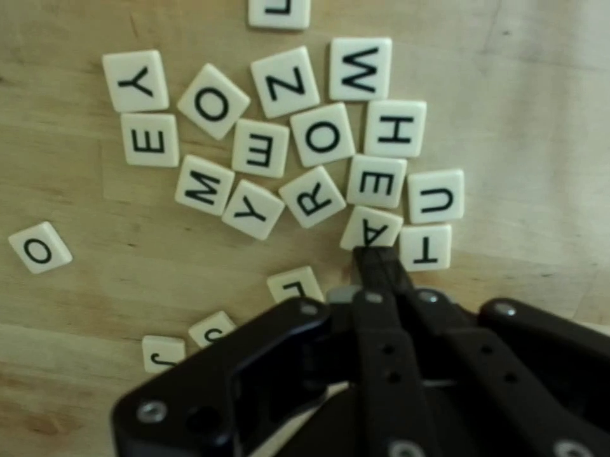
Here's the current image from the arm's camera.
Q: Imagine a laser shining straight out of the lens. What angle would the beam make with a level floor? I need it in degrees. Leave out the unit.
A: 64
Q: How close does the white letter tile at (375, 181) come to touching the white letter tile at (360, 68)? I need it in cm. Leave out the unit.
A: 2
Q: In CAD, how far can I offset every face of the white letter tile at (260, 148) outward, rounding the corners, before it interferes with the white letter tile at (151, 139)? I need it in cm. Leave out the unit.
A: 2
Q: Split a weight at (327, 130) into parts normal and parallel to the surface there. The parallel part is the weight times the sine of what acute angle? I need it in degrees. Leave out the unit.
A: 1
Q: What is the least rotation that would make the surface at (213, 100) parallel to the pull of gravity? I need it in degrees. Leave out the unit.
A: 90
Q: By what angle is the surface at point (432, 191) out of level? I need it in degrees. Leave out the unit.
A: 2
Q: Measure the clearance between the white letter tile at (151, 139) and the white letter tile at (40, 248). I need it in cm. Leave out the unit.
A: 5
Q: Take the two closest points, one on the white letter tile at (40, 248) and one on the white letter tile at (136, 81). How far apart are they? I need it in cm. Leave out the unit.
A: 6
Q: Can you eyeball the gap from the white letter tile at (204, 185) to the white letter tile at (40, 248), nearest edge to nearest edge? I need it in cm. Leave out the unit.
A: 5
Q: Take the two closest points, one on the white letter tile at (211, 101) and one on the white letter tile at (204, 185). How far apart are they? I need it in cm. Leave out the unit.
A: 1
